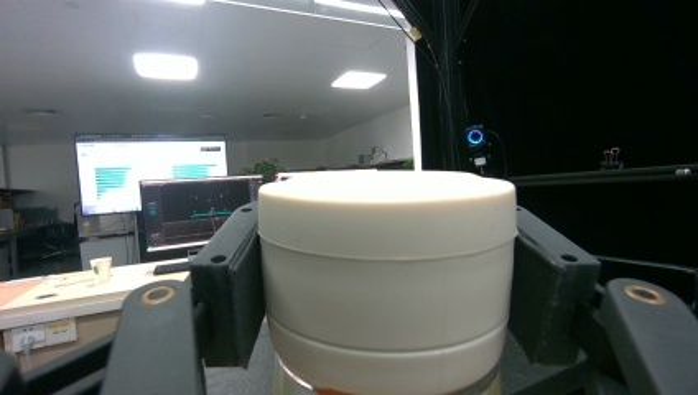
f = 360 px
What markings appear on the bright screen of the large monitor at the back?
Teal horizontal bars

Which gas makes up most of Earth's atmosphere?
Nitrogen

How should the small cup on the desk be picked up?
Gently, keeping it upright

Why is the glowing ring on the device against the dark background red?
The glowing ring is actually blue, not red.

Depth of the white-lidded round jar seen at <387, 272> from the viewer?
0.06 m

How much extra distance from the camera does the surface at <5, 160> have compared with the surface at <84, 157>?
1.38 m

